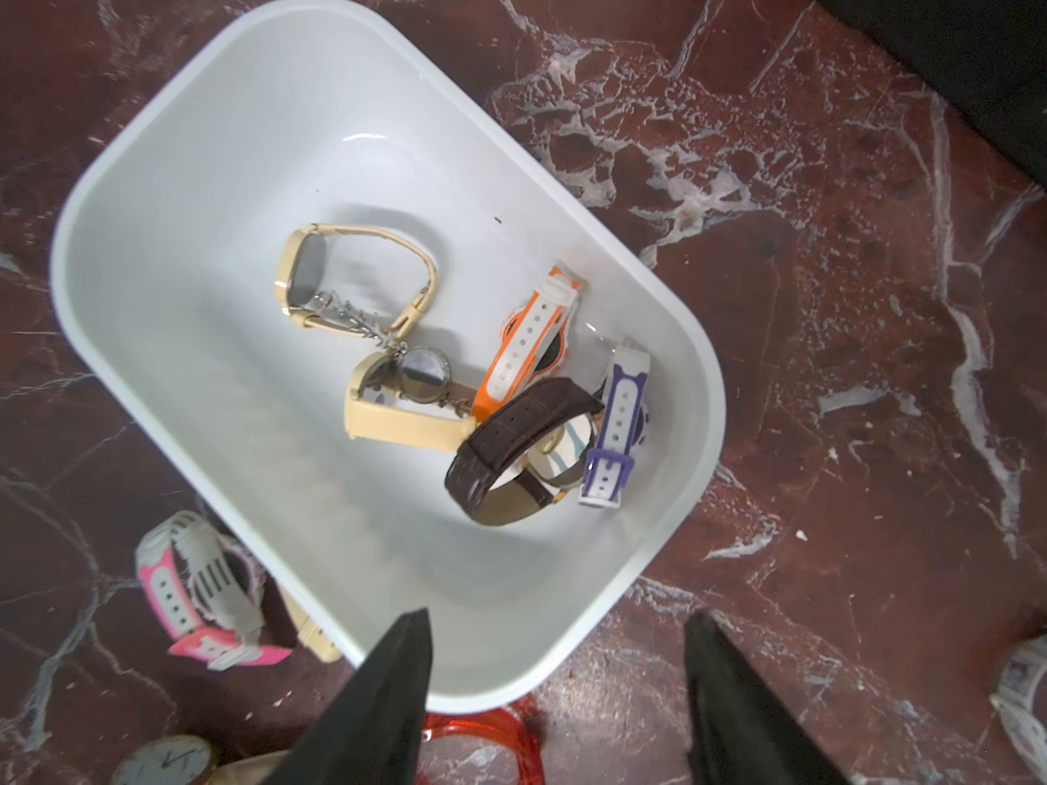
What would you say the width of the shallow white tub located at (132, 168) is? In centimeters, please. Roughly is fine. Reply in plain English. The real width of the shallow white tub located at (132, 168) is roughly 16 cm.
Tell me the distance from the viewpoint to the shallow white tub located at (132, 168). In centimeters, please. Roughly is fine. Reply in plain English. Looking through the camera, the shallow white tub located at (132, 168) is about 18 cm away.
The brown-strap watch located at (513, 452) — depth? In centimeters, please. Roughly is fine. Reply in plain English. In this image, the depth of the brown-strap watch located at (513, 452) is roughly 17 cm.
Let me know the length of the shallow white tub located at (132, 168). In centimeters, please. Roughly is fine. Reply in plain English. Based on the photo, the length of the shallow white tub located at (132, 168) is estimated at 25 cm.
How far is the brown-strap watch located at (513, 452) located from the shallow white tub located at (132, 168)? In centimeters, please. Roughly is fine. Reply in plain English. The estimated distance from the shallow white tub located at (132, 168) to the brown-strap watch located at (513, 452) is 18 cm.
